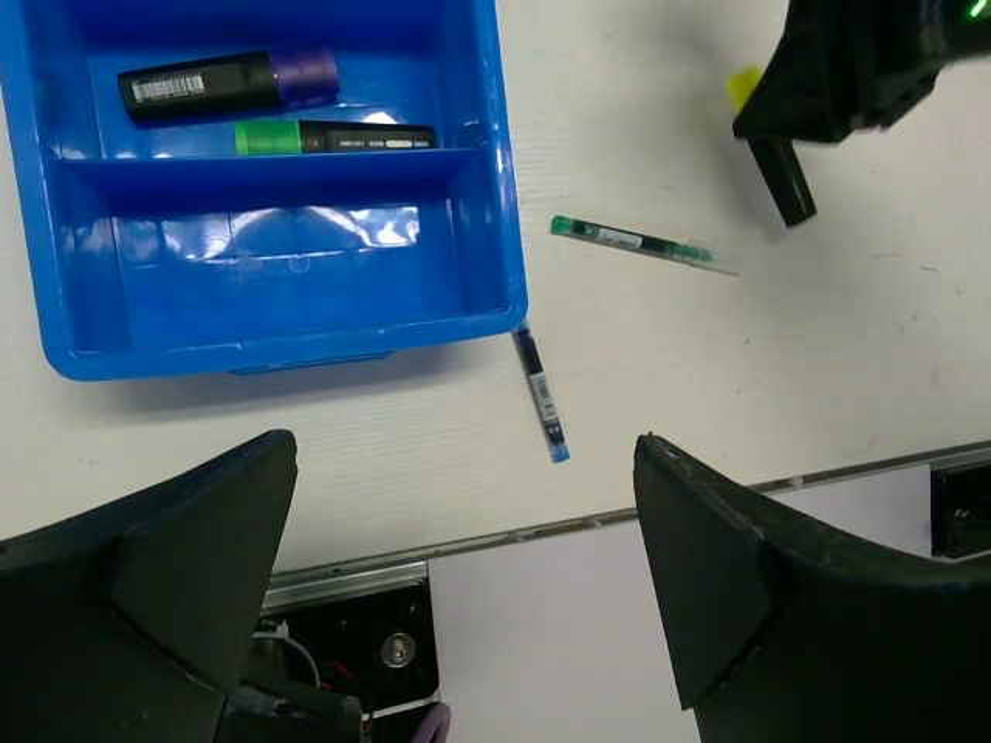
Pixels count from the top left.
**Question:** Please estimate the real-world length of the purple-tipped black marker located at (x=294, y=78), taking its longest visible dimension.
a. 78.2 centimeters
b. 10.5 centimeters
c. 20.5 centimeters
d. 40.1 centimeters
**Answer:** b. 10.5 centimeters

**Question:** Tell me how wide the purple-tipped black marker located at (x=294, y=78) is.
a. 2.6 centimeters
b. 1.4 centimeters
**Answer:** a. 2.6 centimeters

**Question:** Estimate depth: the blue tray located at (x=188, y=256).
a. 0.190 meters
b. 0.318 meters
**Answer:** b. 0.318 meters

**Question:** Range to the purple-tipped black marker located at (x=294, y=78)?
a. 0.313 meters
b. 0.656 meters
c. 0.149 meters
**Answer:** a. 0.313 meters

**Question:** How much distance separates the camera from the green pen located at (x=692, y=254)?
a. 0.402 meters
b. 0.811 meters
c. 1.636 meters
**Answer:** a. 0.402 meters

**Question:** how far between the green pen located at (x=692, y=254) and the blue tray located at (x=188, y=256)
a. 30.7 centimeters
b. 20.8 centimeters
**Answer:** a. 30.7 centimeters

